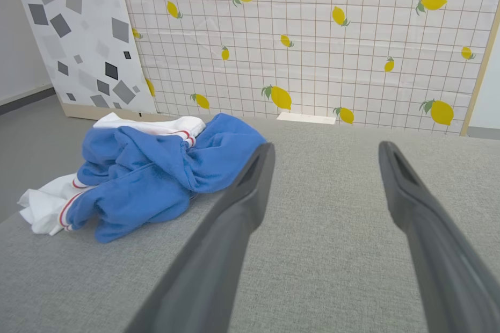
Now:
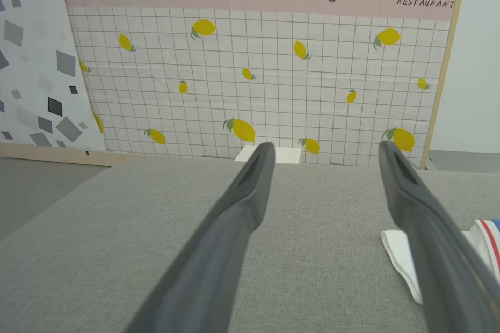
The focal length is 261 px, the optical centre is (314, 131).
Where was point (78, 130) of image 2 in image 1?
[131, 93]
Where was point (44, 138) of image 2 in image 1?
[103, 100]
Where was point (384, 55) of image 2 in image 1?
[427, 21]
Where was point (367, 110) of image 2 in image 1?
[405, 81]
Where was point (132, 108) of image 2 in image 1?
[179, 73]
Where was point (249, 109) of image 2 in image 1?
[286, 77]
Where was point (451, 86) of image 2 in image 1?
[499, 58]
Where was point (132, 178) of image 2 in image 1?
hidden
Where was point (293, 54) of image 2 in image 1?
[331, 20]
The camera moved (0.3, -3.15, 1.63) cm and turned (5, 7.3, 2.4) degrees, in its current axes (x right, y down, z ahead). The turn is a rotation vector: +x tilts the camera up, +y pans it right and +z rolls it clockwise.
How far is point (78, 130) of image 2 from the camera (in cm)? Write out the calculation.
Same point in image 1: (131, 93)
Lens distortion: too large to triangulate
Depth by eye ~ 102.3 cm
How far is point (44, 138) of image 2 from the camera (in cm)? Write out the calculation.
Same point in image 1: (103, 100)
Lens distortion: too large to triangulate
Depth by eye ~ 105.9 cm
